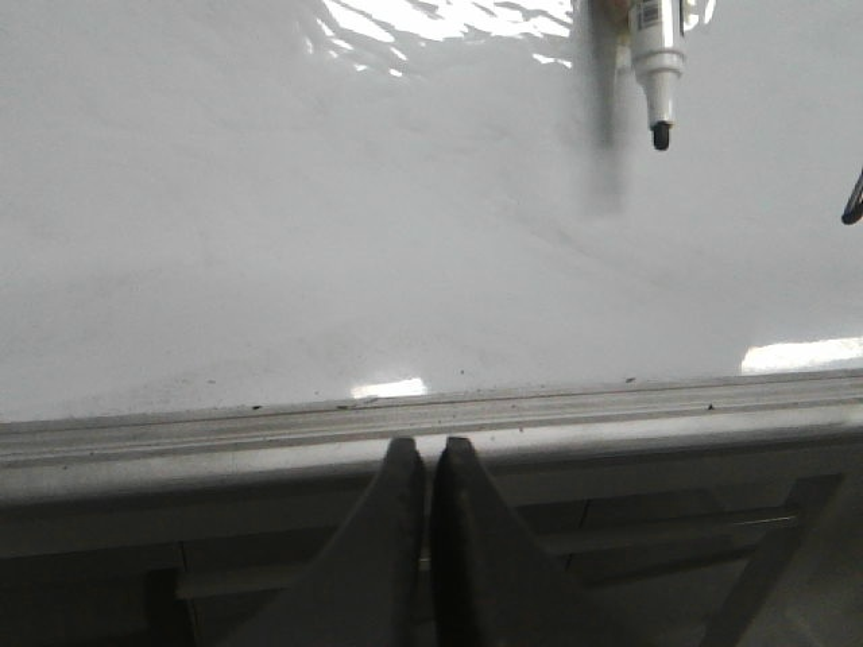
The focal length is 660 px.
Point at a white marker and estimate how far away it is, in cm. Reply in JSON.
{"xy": [649, 33], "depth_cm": 20.2}
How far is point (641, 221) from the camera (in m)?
0.226
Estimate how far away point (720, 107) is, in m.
0.224
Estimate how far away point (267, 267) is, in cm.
18.8
